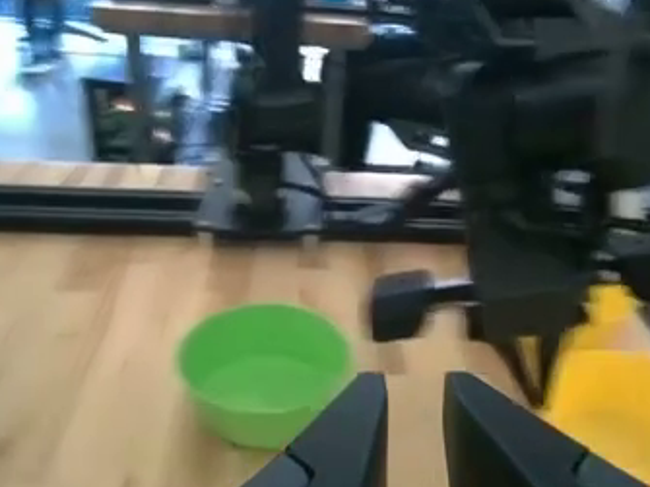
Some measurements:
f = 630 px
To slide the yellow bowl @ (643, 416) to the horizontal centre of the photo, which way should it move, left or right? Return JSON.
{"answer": "left"}

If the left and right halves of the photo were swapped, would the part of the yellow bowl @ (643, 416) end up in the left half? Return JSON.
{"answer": "yes"}

